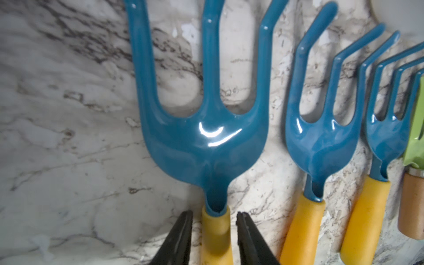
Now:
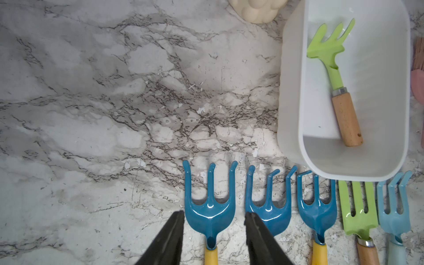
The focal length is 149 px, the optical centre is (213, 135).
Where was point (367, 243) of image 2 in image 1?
[423, 173]
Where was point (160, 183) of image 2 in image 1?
[42, 46]
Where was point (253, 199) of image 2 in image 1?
[299, 110]
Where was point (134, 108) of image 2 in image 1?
out of view
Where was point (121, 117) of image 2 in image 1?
out of view
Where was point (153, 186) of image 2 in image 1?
[8, 49]
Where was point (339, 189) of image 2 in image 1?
[417, 98]
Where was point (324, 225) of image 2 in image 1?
[392, 152]
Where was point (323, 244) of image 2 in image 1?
[387, 180]
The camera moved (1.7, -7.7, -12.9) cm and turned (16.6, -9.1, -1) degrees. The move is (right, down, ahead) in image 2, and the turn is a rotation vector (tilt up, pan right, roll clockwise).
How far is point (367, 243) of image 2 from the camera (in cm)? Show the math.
Match in image 1: (423, 173)
Lens distortion: small, but non-square pixels can throw off triangulation
Depth ≈ 23.9 cm
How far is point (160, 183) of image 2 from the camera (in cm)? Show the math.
Match in image 1: (42, 46)
Lens distortion: small, but non-square pixels can throw off triangulation
Depth ≈ 20.3 cm
